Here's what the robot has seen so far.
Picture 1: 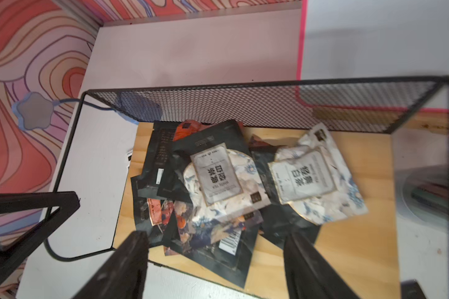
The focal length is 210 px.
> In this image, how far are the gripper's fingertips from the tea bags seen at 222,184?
Approximately 10.5 centimetres.
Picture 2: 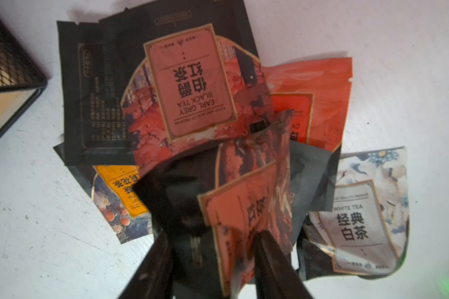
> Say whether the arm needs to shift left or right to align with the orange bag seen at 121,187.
Left.
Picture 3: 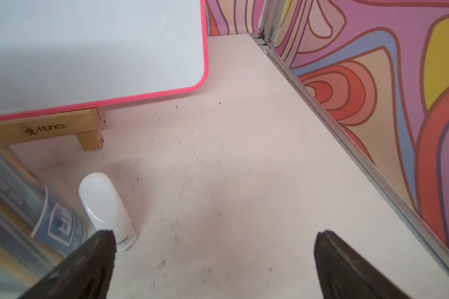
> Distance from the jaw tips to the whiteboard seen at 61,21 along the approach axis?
Approximately 14.0 centimetres.
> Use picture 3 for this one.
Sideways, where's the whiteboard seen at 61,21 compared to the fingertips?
Left 14.5 centimetres.
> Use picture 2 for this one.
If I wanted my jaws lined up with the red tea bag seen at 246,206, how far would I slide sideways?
Right 0.9 centimetres.
